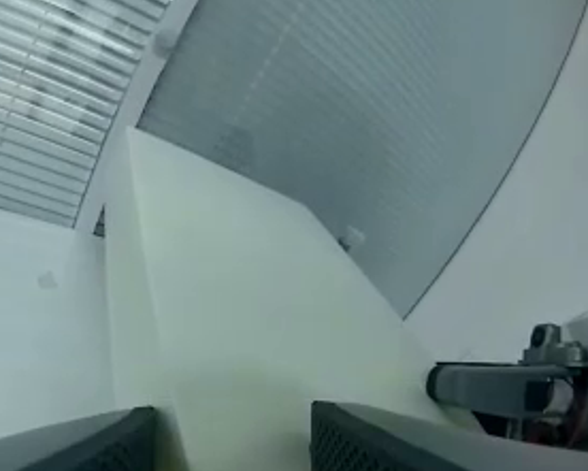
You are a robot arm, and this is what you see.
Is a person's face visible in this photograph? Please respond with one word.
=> No
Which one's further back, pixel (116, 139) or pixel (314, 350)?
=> pixel (116, 139)
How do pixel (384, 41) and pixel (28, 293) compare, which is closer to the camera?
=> pixel (28, 293)
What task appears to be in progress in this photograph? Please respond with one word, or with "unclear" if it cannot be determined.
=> Unclear
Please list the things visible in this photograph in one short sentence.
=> Two dark gripper fingers, a pale angular object, a grey mechanical device, white surfaces, a grey panel and a slatted area are visible.
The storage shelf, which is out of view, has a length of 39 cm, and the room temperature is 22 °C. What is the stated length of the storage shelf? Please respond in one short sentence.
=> The stated length of the storage shelf is 39 cm.
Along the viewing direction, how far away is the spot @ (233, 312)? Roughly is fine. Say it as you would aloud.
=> twelve centimetres
